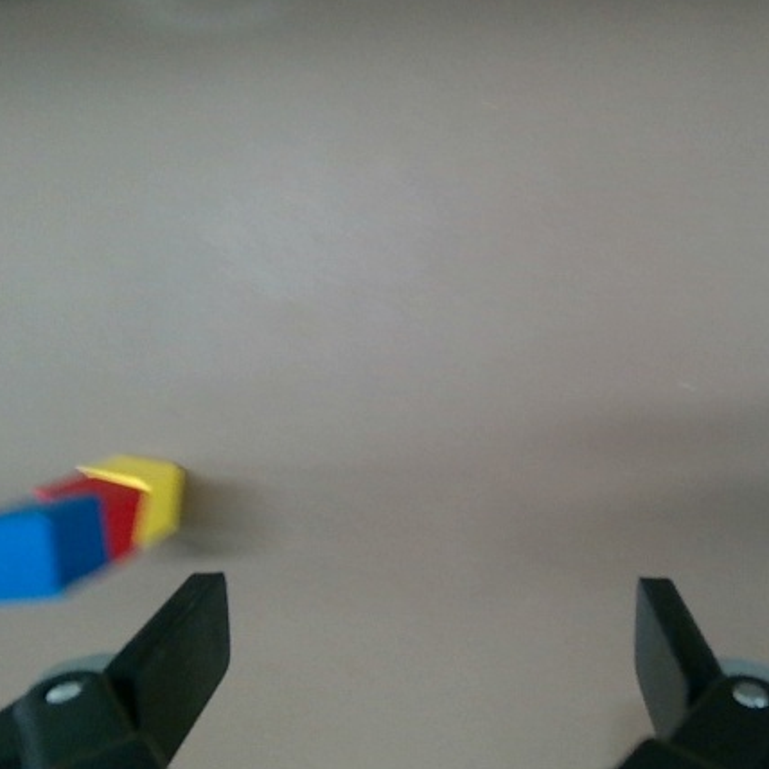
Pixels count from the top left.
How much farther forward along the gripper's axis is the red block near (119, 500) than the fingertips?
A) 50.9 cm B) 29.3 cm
B
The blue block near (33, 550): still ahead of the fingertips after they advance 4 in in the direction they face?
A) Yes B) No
A
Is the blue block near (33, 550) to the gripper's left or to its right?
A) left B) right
A
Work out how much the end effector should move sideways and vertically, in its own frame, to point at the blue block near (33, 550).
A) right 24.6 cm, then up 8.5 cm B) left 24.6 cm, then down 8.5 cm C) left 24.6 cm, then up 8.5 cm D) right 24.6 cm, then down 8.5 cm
B
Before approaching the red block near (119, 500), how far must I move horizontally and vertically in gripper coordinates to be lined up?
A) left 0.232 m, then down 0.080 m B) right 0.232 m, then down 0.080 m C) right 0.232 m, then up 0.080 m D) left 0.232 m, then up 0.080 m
A
